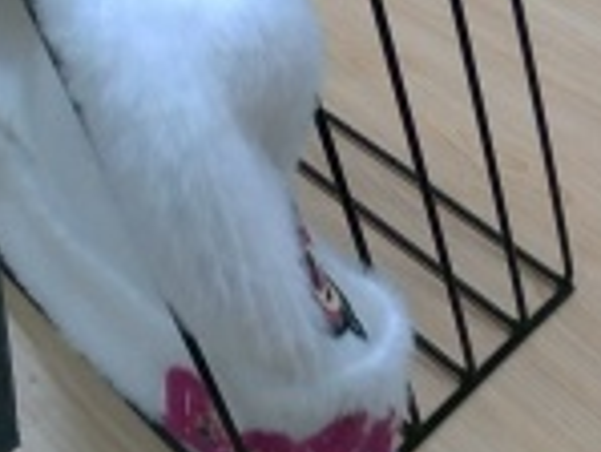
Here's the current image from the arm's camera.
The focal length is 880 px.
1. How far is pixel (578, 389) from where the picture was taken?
0.321 m.
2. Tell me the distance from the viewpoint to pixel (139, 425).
0.306 m.
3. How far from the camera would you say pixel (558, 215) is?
0.327 m.
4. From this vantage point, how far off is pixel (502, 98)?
0.421 m.
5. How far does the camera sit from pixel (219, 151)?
0.204 m.
